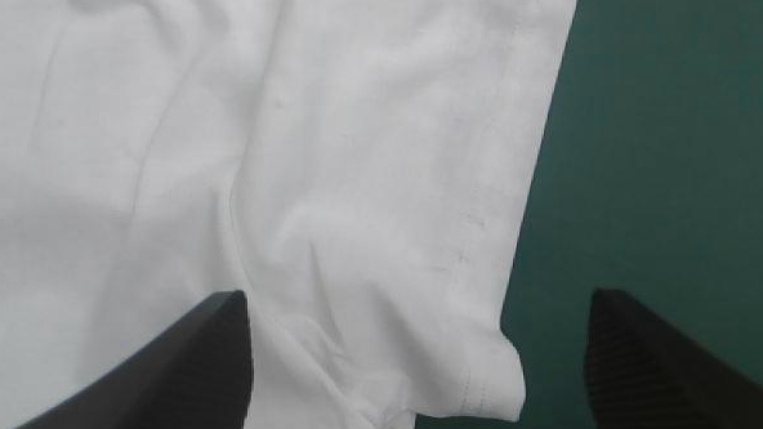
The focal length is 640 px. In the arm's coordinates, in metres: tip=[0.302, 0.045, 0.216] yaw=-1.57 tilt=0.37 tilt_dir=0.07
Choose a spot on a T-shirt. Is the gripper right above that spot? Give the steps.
T-shirt: pixel (277, 95)
Spot straight below the gripper: (418, 249)
Gap right in the picture ≈ -0.058 m
Gap up in the picture ≈ 0.061 m
Picture right, in the arm's axes = (cos(yaw), sin(yaw)) = (cos(-1.57), sin(-1.57)) = (0.001, -1.000)
Picture up, in the arm's axes = (-sin(yaw), cos(yaw)) = (1.000, 0.001)
Move = gap right × picture right + gap up × picture up = -0.058 × (0.001, -1.000) + 0.061 × (1.000, 0.001) = (0.061, 0.058) m
Goal = tip + move = (0.302, 0.045) + (0.061, 0.058) = (0.363, 0.103) m
Length of the move = √(0.061² + 0.058²) = 0.084 m
Lined up (within 0.02 m)? 0.084 ≥ 0.02, so no
